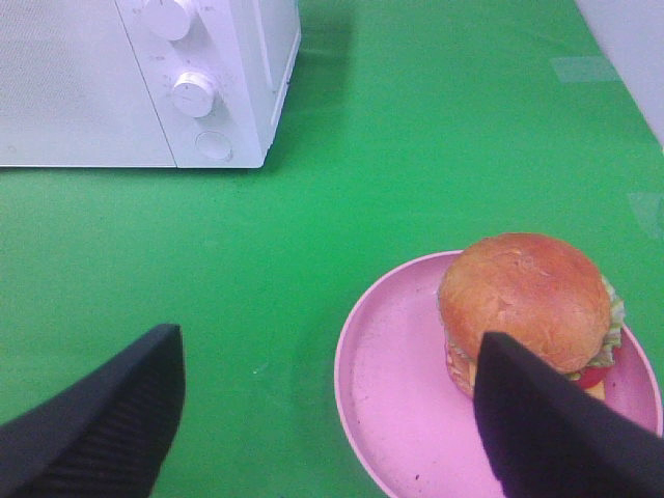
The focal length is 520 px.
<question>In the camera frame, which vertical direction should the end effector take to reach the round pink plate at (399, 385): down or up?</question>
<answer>down</answer>
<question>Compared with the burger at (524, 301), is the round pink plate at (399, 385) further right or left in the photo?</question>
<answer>left</answer>
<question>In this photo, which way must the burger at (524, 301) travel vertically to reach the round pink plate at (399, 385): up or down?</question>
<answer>down</answer>
